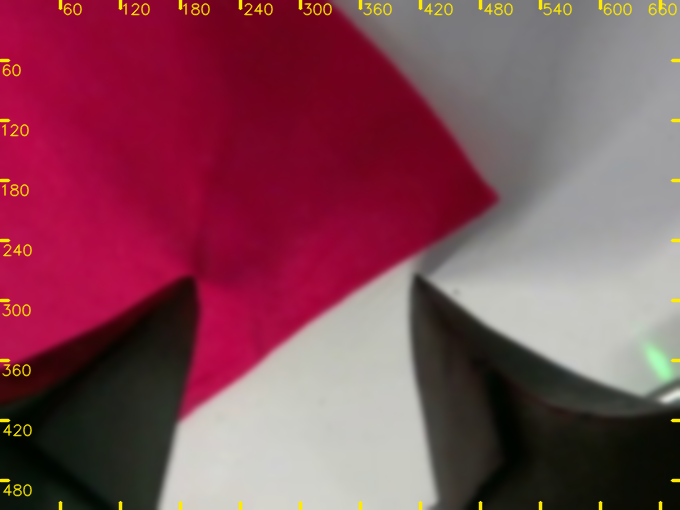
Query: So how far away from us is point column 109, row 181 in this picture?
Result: Close to 132 mm.
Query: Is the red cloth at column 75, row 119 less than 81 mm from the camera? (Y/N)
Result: N
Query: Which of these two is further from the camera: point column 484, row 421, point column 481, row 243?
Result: My answer is point column 481, row 243.
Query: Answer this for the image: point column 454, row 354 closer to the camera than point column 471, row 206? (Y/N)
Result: Y
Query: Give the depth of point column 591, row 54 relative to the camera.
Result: 107 mm, roughly.
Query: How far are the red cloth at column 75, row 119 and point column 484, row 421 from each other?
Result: Straight line: 105 mm.
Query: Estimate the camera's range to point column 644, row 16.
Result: It's about 101 mm away.
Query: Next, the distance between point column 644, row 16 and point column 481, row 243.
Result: Somewhere around 63 mm.
